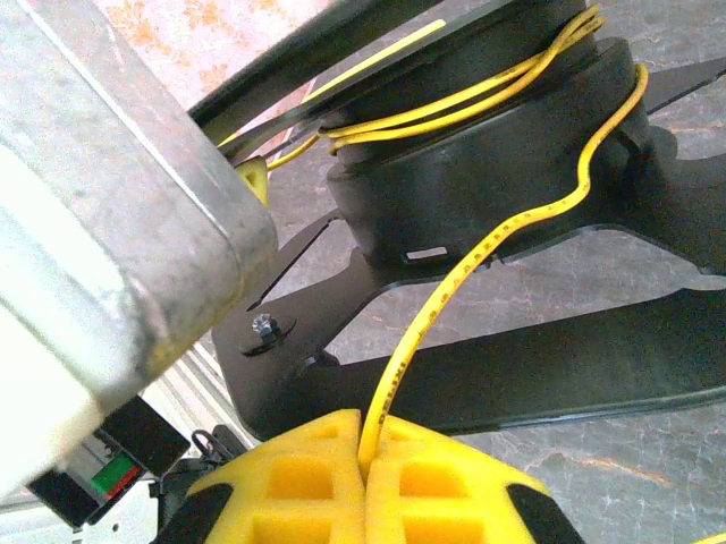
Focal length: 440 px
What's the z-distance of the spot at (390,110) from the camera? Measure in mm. Looks like 133 mm.
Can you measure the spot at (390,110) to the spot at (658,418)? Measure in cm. It comes to 31.3 cm.
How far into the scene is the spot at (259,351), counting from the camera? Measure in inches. Depth: 5.8 in.
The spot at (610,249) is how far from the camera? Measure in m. About 0.361 m from the camera.
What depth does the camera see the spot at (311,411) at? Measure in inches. 4.6 in.
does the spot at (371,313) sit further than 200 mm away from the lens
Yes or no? yes
